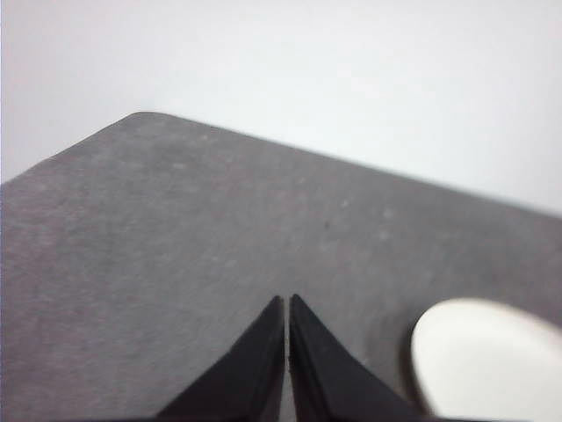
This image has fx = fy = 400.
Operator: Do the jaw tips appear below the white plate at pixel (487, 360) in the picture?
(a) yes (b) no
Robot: (b)
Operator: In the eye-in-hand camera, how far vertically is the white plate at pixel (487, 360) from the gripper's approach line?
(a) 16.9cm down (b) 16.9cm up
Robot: (a)
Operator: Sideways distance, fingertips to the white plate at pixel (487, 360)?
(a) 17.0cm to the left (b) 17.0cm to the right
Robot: (b)
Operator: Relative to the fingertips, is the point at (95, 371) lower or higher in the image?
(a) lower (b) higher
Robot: (a)
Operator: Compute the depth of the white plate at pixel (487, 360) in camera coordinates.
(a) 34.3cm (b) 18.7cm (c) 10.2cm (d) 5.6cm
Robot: (a)
